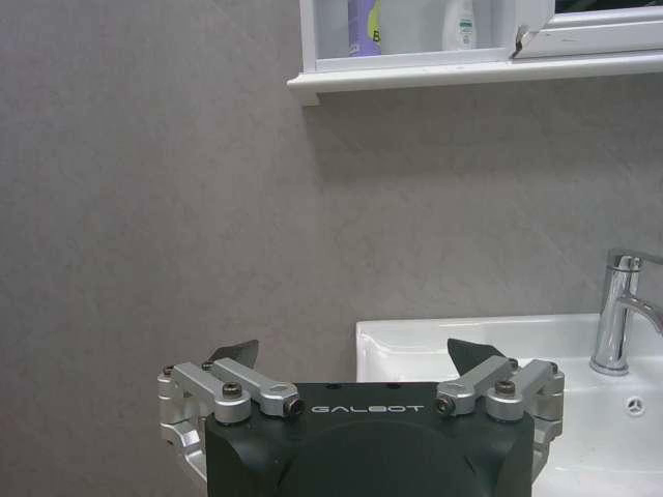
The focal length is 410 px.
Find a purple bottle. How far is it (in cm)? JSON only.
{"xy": [365, 21], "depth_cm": 54.9}
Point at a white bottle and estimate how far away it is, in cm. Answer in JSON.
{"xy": [459, 30], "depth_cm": 55.4}
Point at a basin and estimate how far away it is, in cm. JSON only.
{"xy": [606, 455], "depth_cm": 58.0}
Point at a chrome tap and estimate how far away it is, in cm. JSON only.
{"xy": [620, 300], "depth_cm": 59.5}
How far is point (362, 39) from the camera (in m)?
0.552
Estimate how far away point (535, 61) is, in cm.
52.2
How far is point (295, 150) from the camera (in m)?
0.671
